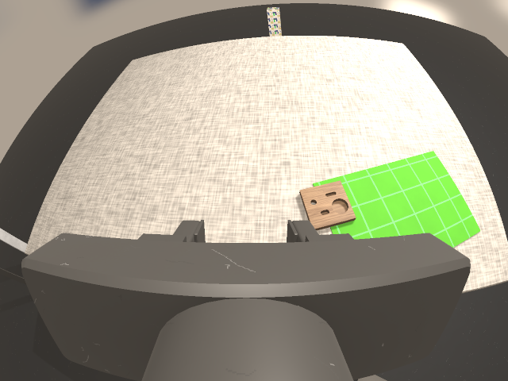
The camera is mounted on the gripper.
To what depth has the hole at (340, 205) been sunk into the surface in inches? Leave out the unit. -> 0.4
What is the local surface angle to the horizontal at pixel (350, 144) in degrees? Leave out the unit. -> 0
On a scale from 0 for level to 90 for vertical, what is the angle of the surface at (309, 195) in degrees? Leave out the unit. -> 1
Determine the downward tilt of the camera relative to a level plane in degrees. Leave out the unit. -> 58
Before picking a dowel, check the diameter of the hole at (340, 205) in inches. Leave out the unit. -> 1.3
